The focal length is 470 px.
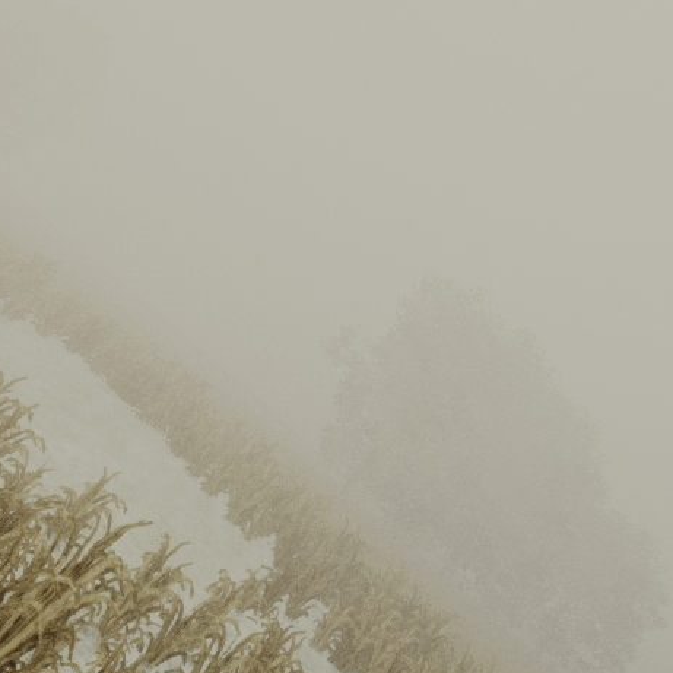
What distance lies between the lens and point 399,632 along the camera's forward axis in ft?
35.7

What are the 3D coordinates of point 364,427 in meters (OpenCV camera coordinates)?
(1.89, 5.74, 28.75)

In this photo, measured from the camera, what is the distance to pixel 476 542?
2834cm

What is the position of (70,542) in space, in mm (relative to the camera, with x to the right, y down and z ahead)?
(-2180, 1734, 4063)

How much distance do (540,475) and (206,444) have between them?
24.4m

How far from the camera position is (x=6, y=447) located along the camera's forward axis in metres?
7.31

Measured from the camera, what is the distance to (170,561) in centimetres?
1038

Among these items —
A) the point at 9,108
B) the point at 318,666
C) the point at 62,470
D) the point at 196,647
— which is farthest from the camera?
the point at 9,108

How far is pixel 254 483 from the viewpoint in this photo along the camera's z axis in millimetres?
13537

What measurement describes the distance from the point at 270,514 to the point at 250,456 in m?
3.14

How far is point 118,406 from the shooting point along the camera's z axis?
57.6 ft

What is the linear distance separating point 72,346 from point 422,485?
2279 centimetres

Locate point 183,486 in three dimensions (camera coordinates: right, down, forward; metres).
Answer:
(-4.60, 4.68, 14.69)

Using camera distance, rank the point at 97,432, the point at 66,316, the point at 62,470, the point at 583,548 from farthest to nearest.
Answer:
the point at 583,548
the point at 66,316
the point at 97,432
the point at 62,470

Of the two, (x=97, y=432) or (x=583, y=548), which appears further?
(x=583, y=548)

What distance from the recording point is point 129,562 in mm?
9281

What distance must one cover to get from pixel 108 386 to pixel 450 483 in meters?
23.0

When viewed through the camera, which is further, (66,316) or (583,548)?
(583,548)

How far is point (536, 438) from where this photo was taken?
3081 centimetres

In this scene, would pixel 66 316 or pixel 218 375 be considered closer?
pixel 66 316
